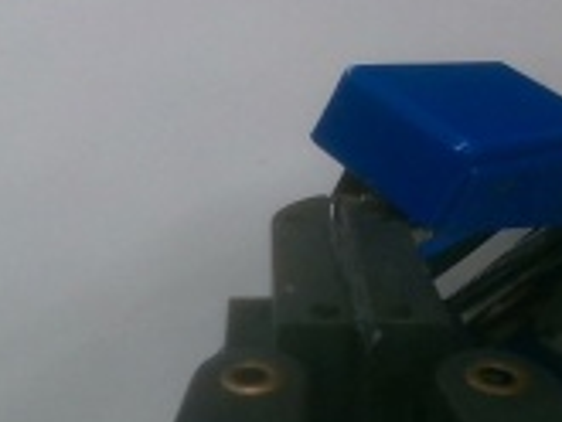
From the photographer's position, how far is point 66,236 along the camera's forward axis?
0.187 meters

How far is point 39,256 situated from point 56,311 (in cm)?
1.8

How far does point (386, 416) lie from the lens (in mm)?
63

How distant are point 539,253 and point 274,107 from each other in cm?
12.3

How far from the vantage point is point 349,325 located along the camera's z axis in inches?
2.52

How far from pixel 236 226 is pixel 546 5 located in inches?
7.34

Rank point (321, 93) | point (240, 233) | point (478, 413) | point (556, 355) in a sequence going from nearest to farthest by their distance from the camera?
point (478, 413), point (556, 355), point (240, 233), point (321, 93)

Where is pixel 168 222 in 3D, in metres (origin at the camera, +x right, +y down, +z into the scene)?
(-0.030, 0.003, 0.194)

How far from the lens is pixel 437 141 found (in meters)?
0.080

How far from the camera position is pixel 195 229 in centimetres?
19.3

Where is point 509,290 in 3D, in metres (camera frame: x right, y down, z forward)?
(0.040, 0.014, 0.130)

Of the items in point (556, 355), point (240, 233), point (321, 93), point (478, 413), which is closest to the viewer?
point (478, 413)

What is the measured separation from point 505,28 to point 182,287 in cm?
17.9

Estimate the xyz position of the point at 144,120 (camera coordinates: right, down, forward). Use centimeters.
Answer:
(-4.2, -2.8, 22.6)

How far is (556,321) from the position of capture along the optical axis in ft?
0.419

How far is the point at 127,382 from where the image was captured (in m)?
0.157

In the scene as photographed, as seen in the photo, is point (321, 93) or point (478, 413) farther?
point (321, 93)

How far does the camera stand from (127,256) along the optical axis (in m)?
0.184

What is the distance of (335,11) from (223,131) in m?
0.089

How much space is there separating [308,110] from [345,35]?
0.170 feet

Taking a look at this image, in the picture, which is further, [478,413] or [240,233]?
[240,233]

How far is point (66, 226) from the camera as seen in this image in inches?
7.47
